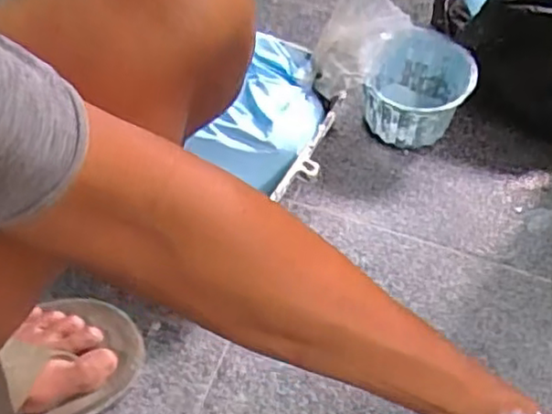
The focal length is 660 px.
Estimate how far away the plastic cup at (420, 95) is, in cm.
71.7
